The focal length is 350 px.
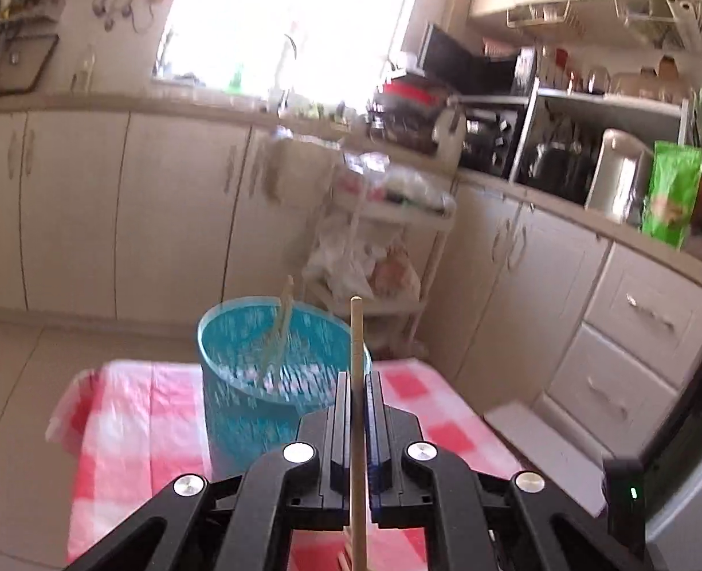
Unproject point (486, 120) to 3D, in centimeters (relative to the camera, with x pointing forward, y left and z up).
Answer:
(128.3, -56.3, 69.3)

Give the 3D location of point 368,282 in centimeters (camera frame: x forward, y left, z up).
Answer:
(112.0, -5.4, 1.0)

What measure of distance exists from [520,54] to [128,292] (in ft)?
5.870

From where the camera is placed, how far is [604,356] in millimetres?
688

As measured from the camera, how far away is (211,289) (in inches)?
43.13

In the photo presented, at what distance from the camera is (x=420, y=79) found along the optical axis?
4.323 ft

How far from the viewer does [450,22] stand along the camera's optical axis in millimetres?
1401

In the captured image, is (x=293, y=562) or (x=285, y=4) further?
(x=285, y=4)

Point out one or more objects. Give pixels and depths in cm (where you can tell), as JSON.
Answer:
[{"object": "blue basket", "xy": [239, 407], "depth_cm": 20.9}, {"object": "green bag", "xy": [670, 195]}]

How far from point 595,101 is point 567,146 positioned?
0.207 meters

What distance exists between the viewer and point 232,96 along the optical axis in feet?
4.319

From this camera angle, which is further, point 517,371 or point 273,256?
point 273,256

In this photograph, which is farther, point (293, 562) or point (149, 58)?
point (149, 58)

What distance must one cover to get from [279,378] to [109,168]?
0.922 meters

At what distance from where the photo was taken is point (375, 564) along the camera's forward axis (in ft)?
0.773

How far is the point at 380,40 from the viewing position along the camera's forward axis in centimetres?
149.7

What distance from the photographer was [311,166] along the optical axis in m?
0.902

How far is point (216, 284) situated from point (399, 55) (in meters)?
1.262
